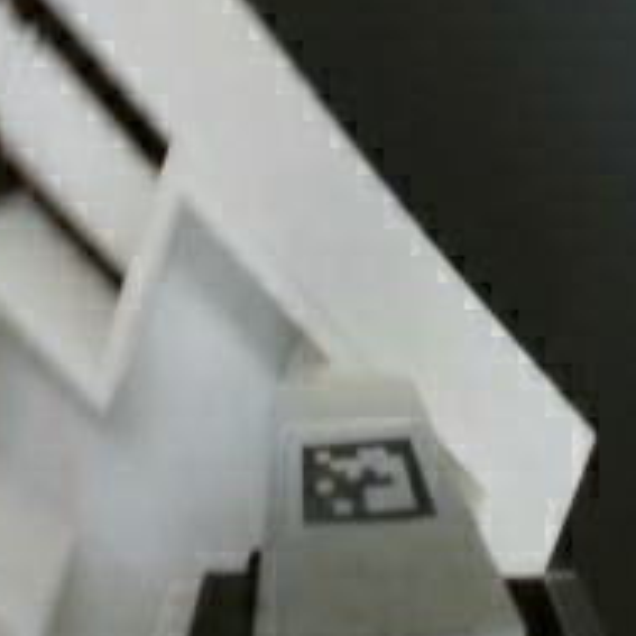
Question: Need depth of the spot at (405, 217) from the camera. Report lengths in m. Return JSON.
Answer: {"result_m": 0.111}

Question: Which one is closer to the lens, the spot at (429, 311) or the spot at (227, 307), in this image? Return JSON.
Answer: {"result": "spot at (429, 311)"}

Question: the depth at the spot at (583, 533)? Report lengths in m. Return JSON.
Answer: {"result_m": 0.157}

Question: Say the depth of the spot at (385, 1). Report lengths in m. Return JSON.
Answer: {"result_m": 0.133}

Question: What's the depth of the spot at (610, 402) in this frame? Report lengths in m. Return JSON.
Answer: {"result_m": 0.152}

